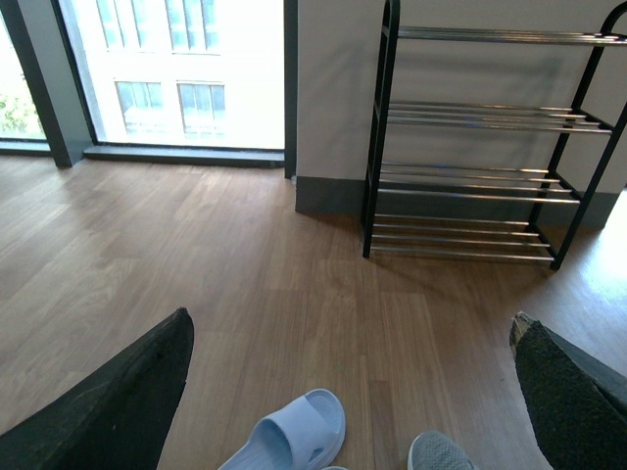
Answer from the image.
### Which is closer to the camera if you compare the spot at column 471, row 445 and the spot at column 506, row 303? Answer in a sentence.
Checking the spot at column 471, row 445 against the spot at column 506, row 303, the one with less depth is the spot at column 471, row 445.

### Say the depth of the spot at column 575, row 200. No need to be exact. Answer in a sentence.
The camera is separated from the spot at column 575, row 200 by 102cm.

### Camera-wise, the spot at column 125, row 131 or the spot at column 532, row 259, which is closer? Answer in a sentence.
Between the spot at column 125, row 131 and the spot at column 532, row 259, the one closer to the camera is the spot at column 532, row 259.

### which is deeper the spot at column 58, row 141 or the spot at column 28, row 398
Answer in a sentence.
In this photo, of the spot at column 58, row 141 and the spot at column 28, row 398, the more distant one is the spot at column 58, row 141.

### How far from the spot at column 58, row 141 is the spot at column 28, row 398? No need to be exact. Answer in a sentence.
The actual distance between the spot at column 28, row 398 and the spot at column 58, row 141 is close to 121cm.

